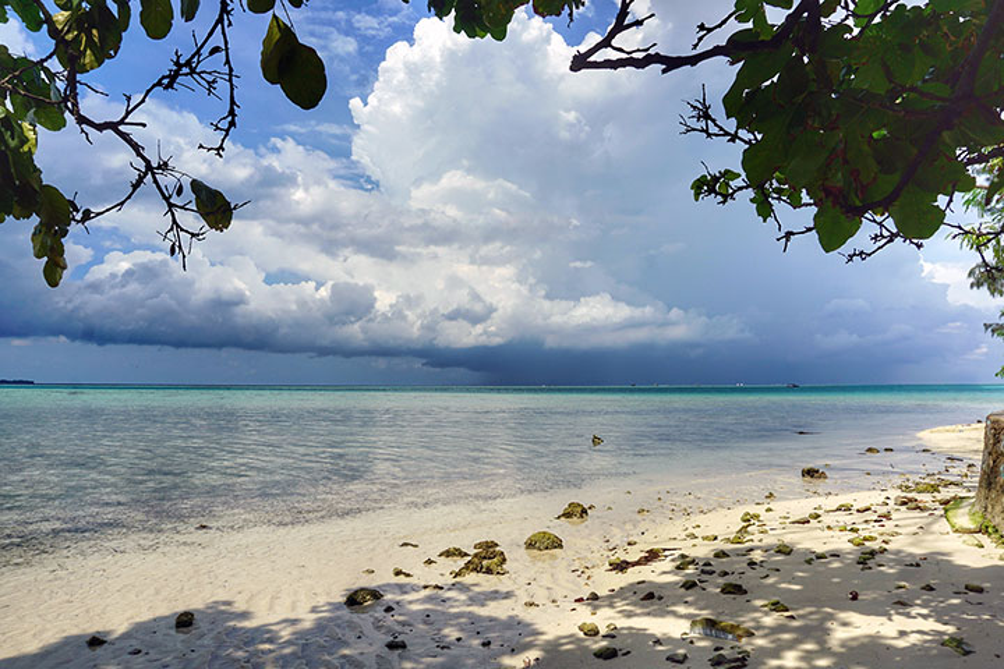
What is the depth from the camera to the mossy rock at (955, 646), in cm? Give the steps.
Edges: (945, 638), (973, 653)
Actual span across the line of sight ≈ 23.2 cm
Apparent span = √((973 − 945)² + (653 − 638)²) = 32 px
Focal length ≈ 530 px
Depth = focal length × actual span / apparent span = 530 × 23.2 / 32 = 384.2 cm
